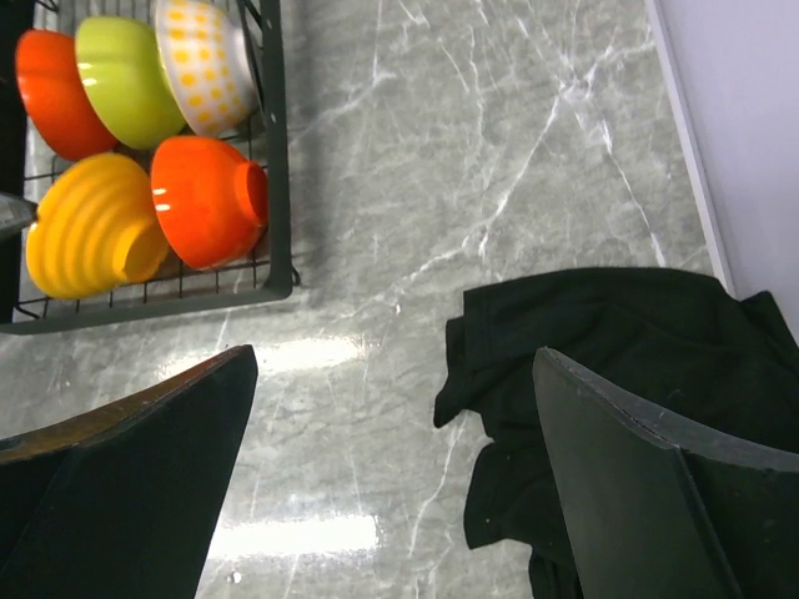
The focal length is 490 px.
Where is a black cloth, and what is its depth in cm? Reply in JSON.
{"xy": [664, 333], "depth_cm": 36.0}
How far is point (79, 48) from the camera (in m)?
0.388
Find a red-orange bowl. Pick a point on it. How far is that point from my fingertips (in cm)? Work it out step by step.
Where the fingertips would meet: at (391, 357), depth ≈ 14.9 cm
Red-orange bowl: at (209, 190), depth ≈ 36.8 cm
Forward = object depth - fingertip depth = 36.8 - 14.9 = 21.9 cm
Right of the fingertips ≈ -14.5 cm
Down from the fingertips ≈ -9.9 cm
Straight-line distance = sqrt(forward^2 + right^2 + down^2) = sqrt(21.9^2 + (-14.5)^2 + (-9.9)^2) = 28.1 cm
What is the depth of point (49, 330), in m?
0.440
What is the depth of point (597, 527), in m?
0.100
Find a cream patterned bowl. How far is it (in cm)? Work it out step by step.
Position in the image: (201, 46)
Edges: (165, 72), (247, 55)
Size in the image = sqrt((247 - 165)^2 + (72 - 55)^2) = 84 px
Physical size ≈ 6.6 cm
Depth = focal length * physical size / size in the image = 490 * 6.6 / 84 = 38.5 cm
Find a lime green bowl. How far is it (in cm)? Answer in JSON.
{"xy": [120, 71], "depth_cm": 39.6}
